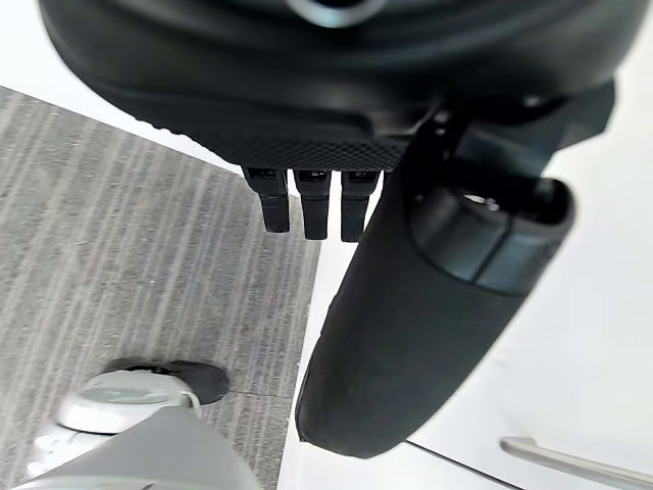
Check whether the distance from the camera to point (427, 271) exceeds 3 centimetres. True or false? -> True
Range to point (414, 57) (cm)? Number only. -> 3.9
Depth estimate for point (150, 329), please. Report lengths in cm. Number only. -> 53.0
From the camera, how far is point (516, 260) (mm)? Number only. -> 39
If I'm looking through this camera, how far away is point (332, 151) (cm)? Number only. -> 7.5
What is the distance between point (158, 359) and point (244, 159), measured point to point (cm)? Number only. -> 56.9
